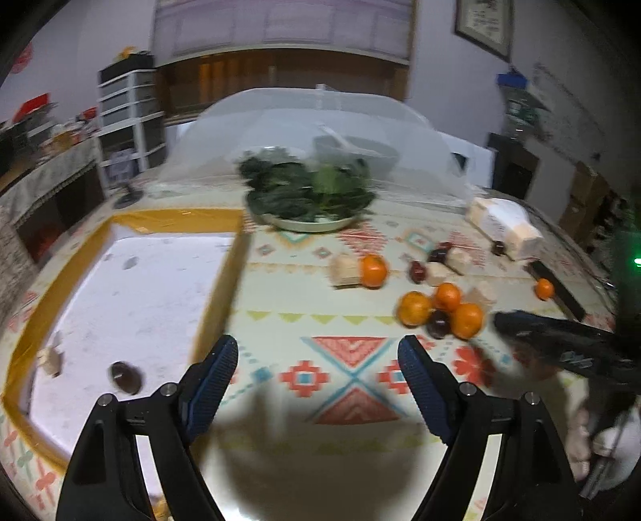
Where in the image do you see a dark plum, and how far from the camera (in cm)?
[126, 377], 13.5 cm

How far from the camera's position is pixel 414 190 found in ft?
1.471

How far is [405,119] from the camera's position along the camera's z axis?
442mm

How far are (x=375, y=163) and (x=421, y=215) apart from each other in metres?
0.129

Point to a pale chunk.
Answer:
(50, 359)

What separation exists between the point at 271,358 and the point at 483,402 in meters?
0.167

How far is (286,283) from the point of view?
0.264m

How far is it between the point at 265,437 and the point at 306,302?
0.136 metres

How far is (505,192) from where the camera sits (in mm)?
1208

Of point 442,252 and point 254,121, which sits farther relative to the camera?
point 254,121

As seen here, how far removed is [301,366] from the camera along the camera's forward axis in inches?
7.56

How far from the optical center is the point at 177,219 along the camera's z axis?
0.291 metres

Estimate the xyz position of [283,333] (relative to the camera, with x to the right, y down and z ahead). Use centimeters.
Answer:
(-3.1, 5.5, 21.5)

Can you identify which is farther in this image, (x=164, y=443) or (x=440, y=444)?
(x=440, y=444)

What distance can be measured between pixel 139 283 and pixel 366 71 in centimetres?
158.8

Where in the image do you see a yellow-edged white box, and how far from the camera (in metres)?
[230,277], 0.232 metres

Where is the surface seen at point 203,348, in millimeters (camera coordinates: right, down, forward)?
(-83, 55, 158)

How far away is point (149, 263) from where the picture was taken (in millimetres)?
260

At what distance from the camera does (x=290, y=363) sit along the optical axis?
0.634 ft

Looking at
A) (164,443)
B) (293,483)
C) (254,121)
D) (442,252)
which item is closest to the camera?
(164,443)
